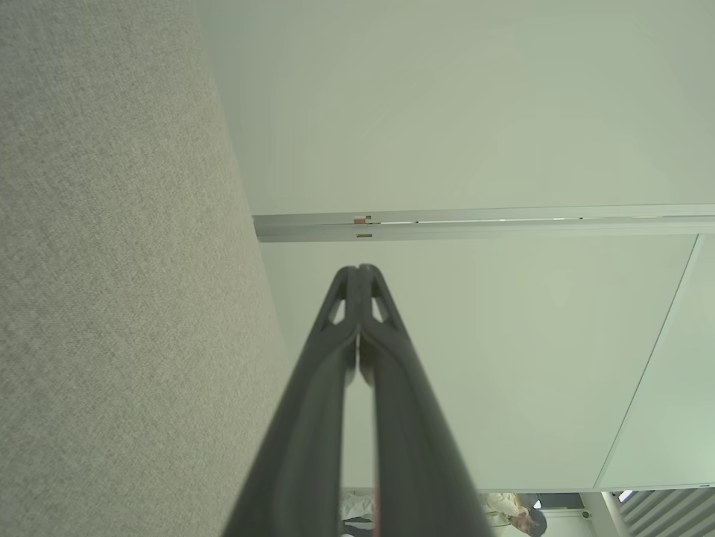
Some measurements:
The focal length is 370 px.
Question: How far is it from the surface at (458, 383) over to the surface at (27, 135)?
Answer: approx. 107 cm

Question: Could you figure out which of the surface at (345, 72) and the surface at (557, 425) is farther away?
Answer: the surface at (557, 425)

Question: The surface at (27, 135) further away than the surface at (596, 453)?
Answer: nope

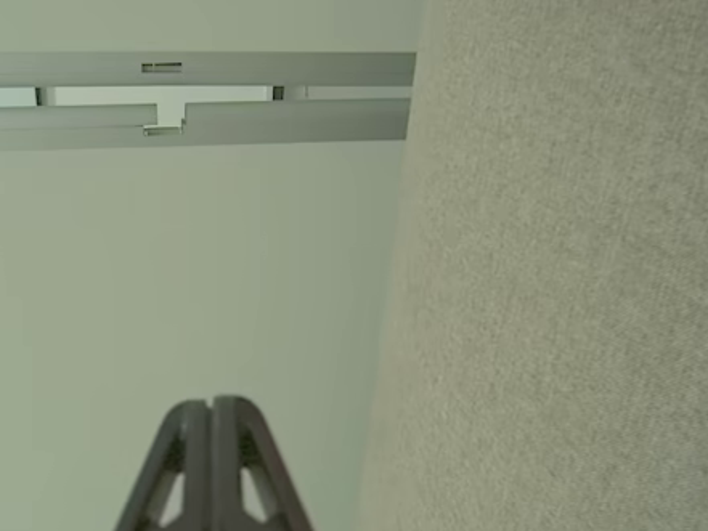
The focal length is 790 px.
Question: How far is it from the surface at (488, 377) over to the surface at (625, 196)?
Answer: approx. 10 cm

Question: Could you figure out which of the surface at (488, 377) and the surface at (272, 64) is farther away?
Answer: the surface at (272, 64)

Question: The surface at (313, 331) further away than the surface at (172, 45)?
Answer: yep

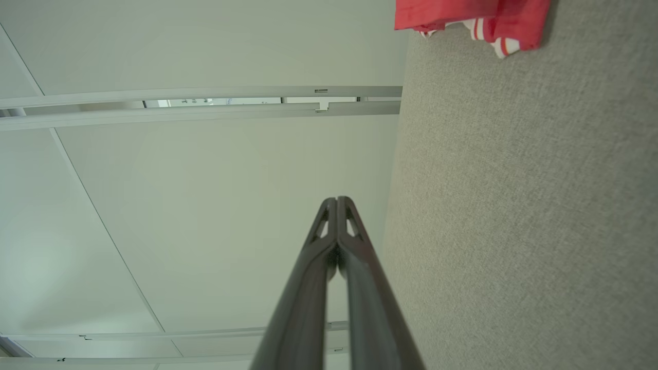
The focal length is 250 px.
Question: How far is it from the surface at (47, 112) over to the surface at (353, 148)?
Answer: approx. 87 cm

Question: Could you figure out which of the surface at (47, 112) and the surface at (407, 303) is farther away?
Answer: the surface at (47, 112)

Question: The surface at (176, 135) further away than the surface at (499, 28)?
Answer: yep

